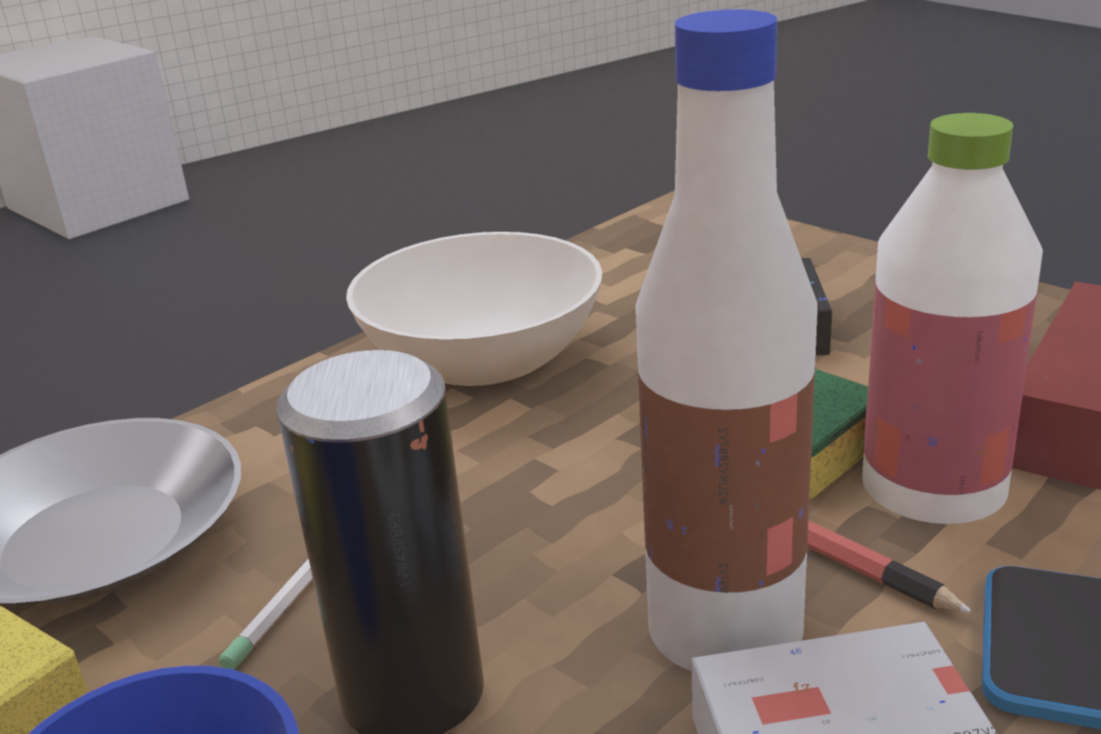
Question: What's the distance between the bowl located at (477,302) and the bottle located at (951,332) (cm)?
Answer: 31.6

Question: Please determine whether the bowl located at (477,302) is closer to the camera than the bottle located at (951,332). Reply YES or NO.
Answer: NO.

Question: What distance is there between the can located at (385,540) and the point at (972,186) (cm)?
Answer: 25.9

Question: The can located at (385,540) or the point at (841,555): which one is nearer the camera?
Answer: can located at (385,540)

